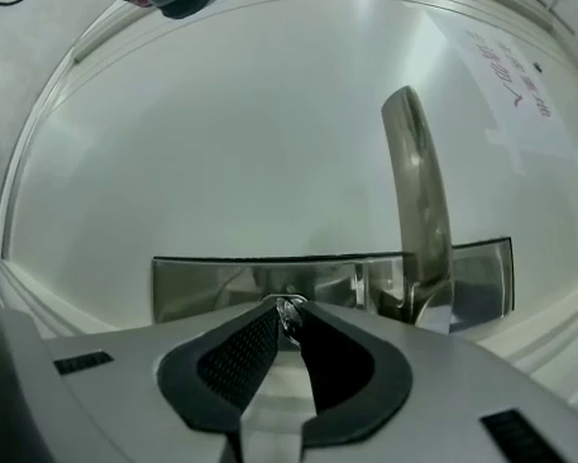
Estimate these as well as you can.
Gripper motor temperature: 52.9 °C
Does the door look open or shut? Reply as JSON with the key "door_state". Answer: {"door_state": "shut"}
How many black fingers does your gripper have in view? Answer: Two fingers
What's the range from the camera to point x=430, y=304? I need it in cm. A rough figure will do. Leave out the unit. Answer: 7
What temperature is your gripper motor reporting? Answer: 52.9 °C
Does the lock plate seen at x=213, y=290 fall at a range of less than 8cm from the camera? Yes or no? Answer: no
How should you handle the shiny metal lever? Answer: Grip it firmly and turn it smoothly about its pivot, without forcing it if it resists.
